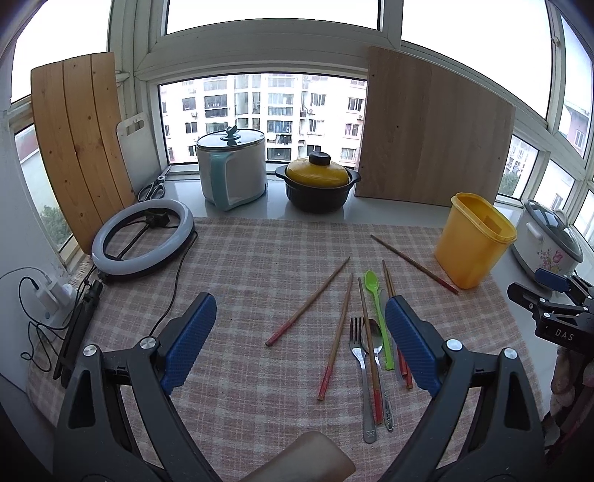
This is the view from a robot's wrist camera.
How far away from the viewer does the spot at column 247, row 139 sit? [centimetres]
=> It's 48.5 cm away.
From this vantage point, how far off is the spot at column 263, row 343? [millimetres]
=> The camera is 283 mm from the spot at column 263, row 343.
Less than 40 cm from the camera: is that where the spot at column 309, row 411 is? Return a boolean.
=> true
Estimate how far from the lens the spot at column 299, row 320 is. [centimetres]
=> It's roughly 31.5 cm from the lens.
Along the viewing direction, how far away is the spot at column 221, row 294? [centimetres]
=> 33.8 cm.
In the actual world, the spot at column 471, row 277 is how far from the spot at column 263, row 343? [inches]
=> Around 15.0 in.
